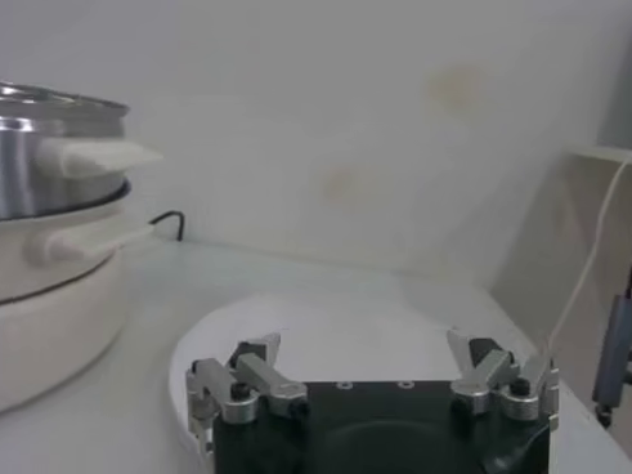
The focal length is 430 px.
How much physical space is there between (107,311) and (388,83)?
51.1cm

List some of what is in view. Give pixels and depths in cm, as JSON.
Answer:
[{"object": "white plate", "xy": [355, 329], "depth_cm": 49.6}]

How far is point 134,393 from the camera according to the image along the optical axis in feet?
1.185

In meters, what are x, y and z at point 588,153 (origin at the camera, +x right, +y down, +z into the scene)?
(0.421, -0.128, 0.623)

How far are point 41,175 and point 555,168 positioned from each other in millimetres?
725

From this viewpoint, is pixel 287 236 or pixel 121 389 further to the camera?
pixel 287 236

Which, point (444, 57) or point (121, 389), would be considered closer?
point (121, 389)

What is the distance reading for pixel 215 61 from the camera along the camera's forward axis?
0.665 metres

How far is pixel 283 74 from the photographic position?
66.5 centimetres

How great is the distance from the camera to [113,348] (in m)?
0.418

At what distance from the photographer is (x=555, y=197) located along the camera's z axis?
2.347ft

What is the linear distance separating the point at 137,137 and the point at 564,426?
27.38 inches

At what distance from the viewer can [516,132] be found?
68.5 centimetres

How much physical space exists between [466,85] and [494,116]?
70 millimetres

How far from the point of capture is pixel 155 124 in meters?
0.690

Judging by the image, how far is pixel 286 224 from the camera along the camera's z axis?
72.5cm

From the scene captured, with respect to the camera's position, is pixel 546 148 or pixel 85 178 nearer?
pixel 85 178

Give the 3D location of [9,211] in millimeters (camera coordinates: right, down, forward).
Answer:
(-192, -16, 279)
